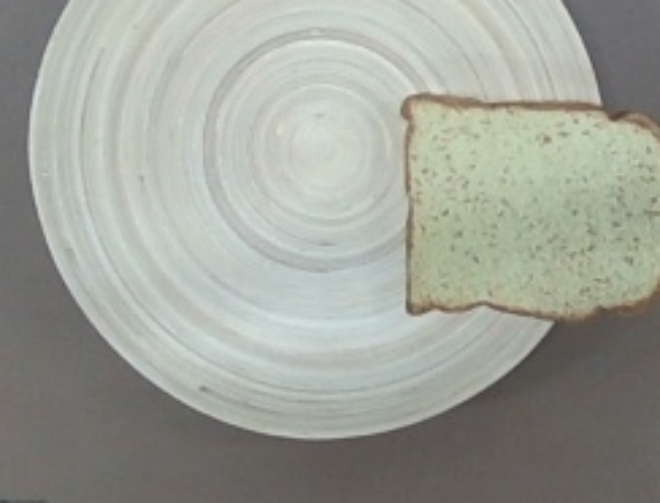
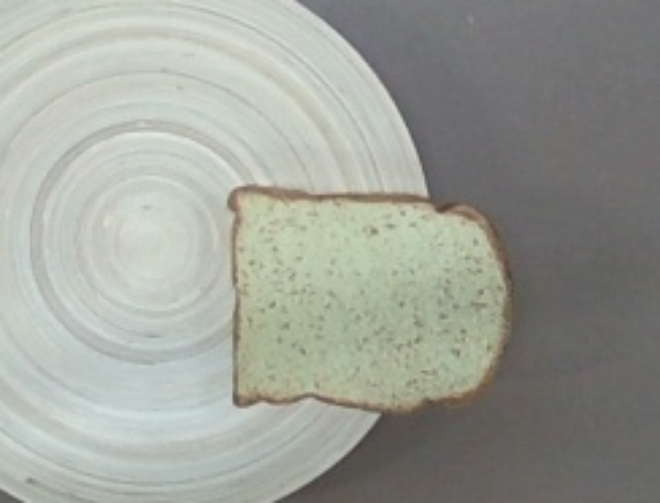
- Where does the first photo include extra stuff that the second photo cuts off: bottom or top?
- bottom
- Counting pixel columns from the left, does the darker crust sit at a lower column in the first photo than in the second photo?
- no
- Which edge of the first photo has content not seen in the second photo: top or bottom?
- bottom
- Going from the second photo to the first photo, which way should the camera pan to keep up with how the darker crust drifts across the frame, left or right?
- right
